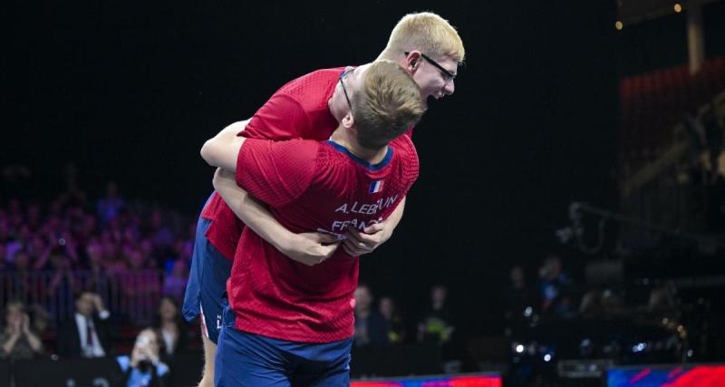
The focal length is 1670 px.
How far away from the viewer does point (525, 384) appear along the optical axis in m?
14.0

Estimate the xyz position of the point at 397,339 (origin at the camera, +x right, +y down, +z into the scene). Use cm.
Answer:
(37, 153, 1753)

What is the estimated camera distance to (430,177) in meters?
19.8

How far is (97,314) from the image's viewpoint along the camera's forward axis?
1532 centimetres

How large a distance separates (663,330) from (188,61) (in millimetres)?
6666

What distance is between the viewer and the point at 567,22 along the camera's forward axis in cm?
1820

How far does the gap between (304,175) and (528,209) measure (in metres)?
16.1

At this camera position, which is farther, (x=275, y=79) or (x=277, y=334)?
(x=275, y=79)

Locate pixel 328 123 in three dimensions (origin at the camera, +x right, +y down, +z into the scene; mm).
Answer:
(-96, -198, 4737)

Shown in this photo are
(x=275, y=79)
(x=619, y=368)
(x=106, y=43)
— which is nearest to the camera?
(x=619, y=368)

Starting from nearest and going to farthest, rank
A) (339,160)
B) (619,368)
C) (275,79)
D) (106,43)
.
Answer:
(339,160) → (619,368) → (275,79) → (106,43)

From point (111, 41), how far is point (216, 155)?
47.1 feet

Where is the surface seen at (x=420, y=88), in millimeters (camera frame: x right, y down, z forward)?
(191, -343, 5459)

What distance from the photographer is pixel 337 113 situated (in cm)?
459

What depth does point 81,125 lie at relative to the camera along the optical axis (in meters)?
21.1

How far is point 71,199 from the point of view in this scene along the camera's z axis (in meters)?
19.6

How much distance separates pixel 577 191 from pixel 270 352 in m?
15.7

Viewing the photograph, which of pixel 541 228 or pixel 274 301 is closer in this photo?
pixel 274 301

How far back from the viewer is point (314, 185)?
4421 millimetres

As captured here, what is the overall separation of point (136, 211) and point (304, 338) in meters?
16.0

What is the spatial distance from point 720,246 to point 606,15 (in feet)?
11.2

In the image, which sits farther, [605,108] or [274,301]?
[605,108]

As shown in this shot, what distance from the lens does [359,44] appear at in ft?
45.4
